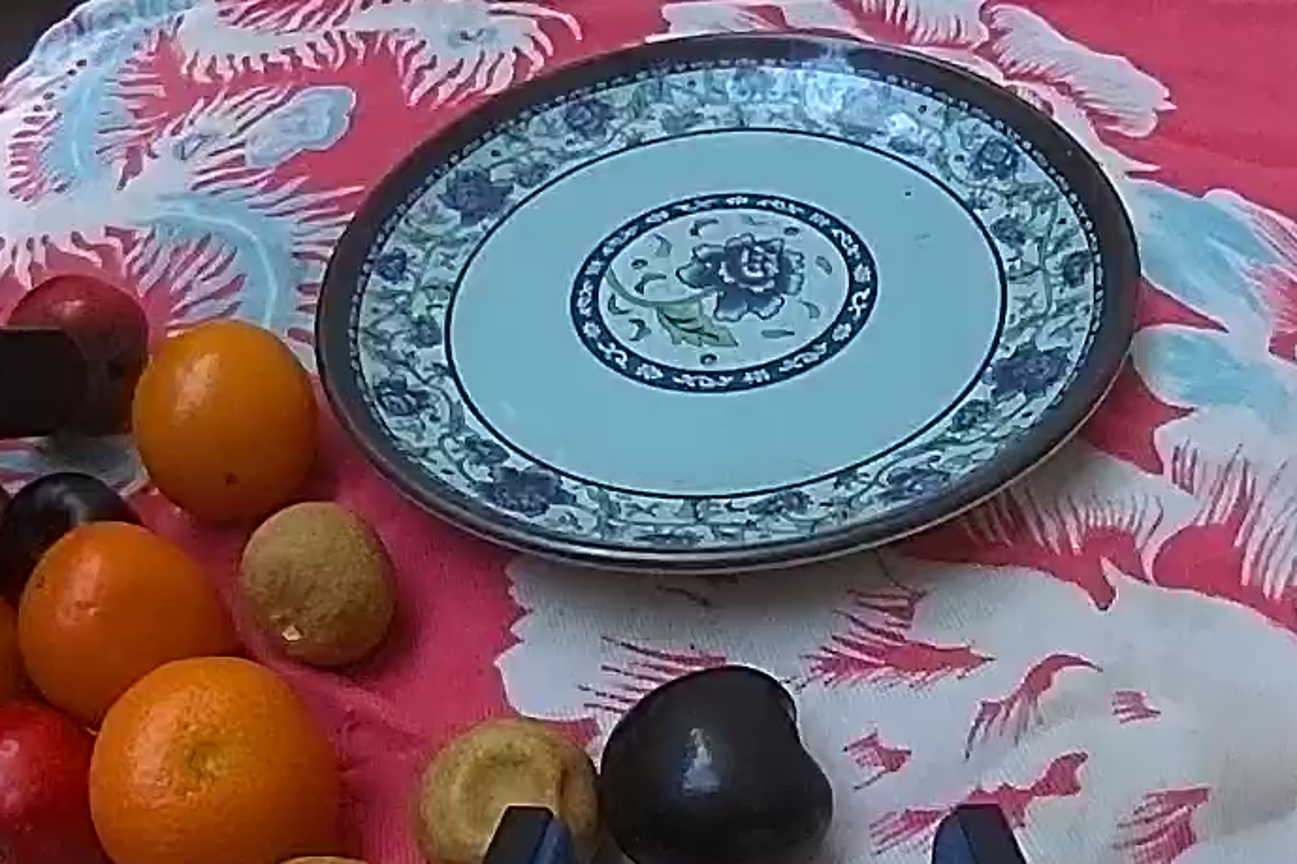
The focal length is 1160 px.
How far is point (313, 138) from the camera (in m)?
0.266
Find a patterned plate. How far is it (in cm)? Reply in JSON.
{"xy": [752, 298], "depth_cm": 20.8}
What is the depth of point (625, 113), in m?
0.243
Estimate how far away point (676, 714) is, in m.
0.137
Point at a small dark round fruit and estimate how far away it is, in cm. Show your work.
Location: (710, 784)
Endpoints: (611, 831), (805, 748)
Span in pixels = sqrt((805 - 611)**2 + (831 - 748)**2) = 211 px
Physical span ~ 2.5 cm
Distance from the camera = focal length * physical span / span in pixels = 1160 * 2.5 / 211 = 13.7 cm
